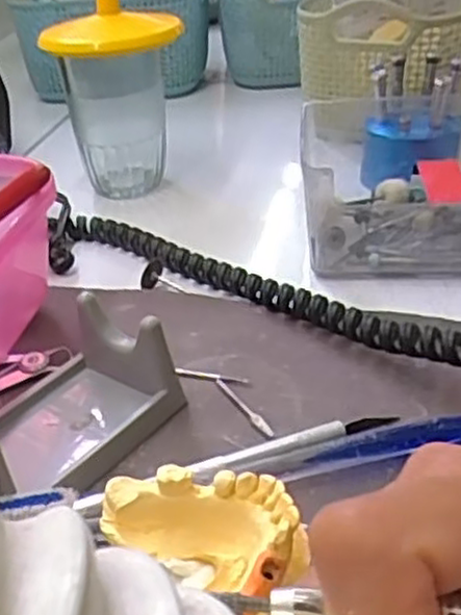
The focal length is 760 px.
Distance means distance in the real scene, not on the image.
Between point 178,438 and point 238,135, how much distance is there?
0.398m

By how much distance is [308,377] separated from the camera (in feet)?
1.067

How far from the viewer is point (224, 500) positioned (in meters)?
0.223

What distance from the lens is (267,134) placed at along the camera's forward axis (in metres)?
0.646

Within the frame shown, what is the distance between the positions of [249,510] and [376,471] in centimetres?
7.4

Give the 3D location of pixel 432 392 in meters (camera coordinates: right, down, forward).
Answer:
(0.082, 0.035, 0.314)

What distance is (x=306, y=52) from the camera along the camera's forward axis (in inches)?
20.65

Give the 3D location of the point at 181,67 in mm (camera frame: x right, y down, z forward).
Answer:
(-41, -198, 652)

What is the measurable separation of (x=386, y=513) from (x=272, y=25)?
0.575 m

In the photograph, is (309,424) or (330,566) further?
(309,424)

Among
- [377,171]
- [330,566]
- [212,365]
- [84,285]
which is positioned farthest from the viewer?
[377,171]

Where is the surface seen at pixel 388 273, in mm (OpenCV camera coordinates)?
(80, -17, 394)

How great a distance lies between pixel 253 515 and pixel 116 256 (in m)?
0.243

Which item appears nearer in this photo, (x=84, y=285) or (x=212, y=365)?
(x=212, y=365)

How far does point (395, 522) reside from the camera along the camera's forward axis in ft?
0.397

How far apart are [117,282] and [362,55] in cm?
22.7

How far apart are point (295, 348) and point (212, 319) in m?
0.045

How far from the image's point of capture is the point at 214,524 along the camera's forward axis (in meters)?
0.225

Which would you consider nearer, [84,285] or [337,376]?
[337,376]

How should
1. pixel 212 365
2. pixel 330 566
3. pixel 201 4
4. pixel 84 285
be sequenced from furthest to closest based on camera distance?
pixel 201 4, pixel 84 285, pixel 212 365, pixel 330 566

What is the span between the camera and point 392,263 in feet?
1.288

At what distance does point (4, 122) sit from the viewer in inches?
21.75

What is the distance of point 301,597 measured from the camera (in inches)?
5.31
